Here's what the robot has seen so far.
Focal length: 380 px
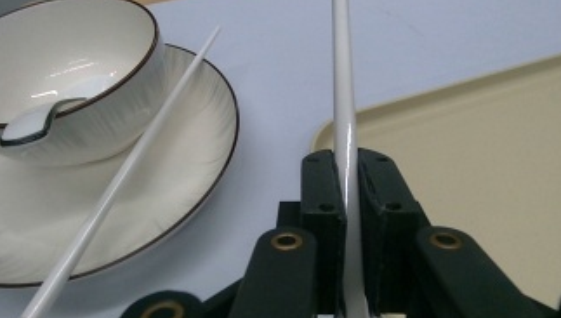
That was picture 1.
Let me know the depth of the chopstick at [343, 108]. 11.6 cm
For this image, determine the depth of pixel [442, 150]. 23.7 cm
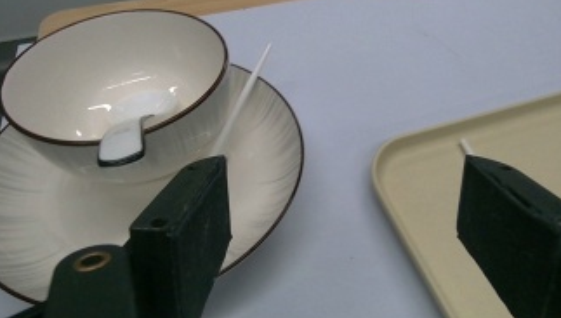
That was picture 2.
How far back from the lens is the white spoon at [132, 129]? 15.8 cm
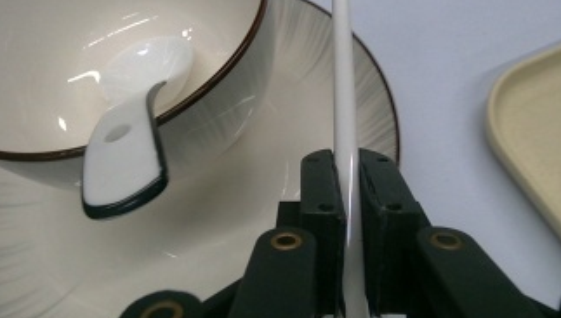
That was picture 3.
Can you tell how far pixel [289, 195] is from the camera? 15.9 cm
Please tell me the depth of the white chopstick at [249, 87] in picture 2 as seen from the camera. 25.9 cm
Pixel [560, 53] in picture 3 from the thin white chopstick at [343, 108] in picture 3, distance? 12.9 cm
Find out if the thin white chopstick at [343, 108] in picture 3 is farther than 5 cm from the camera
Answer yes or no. Yes
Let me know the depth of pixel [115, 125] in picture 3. 8.9 cm
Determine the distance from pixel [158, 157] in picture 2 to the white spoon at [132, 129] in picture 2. 3.1 cm
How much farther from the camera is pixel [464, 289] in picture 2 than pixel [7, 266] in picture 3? 4.0 cm
